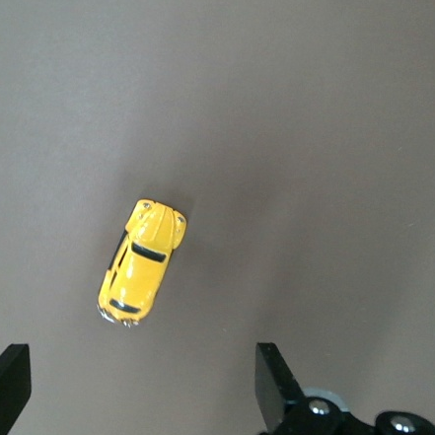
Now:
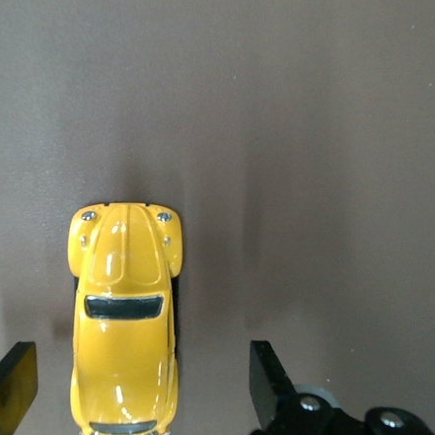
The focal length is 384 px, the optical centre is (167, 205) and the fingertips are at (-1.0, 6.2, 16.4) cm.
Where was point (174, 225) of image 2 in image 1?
[183, 225]
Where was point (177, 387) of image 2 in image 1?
[152, 300]
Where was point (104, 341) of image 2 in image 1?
[133, 264]
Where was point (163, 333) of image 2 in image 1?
[160, 271]
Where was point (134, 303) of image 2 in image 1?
[153, 253]
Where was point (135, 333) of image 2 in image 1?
[148, 266]
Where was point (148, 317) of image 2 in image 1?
[157, 261]
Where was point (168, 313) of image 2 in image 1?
[165, 263]
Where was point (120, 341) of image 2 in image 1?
[140, 267]
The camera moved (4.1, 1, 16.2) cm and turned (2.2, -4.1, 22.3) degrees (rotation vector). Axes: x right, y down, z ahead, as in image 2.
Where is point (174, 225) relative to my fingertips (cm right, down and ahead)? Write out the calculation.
Match in image 1: (183, 225)
Lens distortion: small
Without the rotation = (183, 225) rotated by (-2.2, 4.1, -22.3) degrees = (219, 227)
Shift in x = 219 - 174 = 45 px
Pixels from centre = 219 - 167 = 52 px
Depth = (focal length * move right - pixels from centre * move ahead) / shift = (384 * 4.1 - 52 * 16.2) / 45 = (1574.4 - 842.4) / 45 = 732 / 45 = 16.3 cm
Right of the camera = (x - centre x) * depth / focal length = (174 - 167) * 16.3 / 384 = 0.3 cm
Down from the camera = (y - centre y) * depth / focal length = (225 - 205) * 16.3 / 384 = 0.8 cm
From the fingertips = (right, down, depth) - fingertips = (0.3, 0.8, 16.3) - (-1.0, 6.2, 16.4) = (1.3, -5.4, -0.1) cm
If I closed now, would that point be between the fingertips? no
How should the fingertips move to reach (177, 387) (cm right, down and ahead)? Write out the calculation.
Match in image 1: (152, 300)
Lens distortion: small
Without the rotation = (152, 300) rotated by (-2.2, 4.1, -22.3) degrees = (219, 309)
Shift in y = 309 - 387 = -78 px
Pixels from centre = 309 - 205 = 104 px
Depth = (focal length * move down - pixels from centre * move ahead) / shift = (384 * 1 - 104 * 16.2) / (-78) = (384 - 1684.8) / (-78) = -1300.8 / (-78) = 16.7 cm
Right of the camera = (x - centre x) * depth / focal length = (177 - 167) * 16.7 / 384 = 0.4 cm
Down from the camera = (y - centre y) * depth / focal length = (387 - 205) * 16.7 / 384 = 7.9 cm
From the fingertips = (right, down, depth) - fingertips = (0.4, 7.9, 16.7) - (-1.0, 6.2, 16.4) = (1.4, 1.7, 0.3) cm
If I closed now, would that point be between the fingertips? maybe
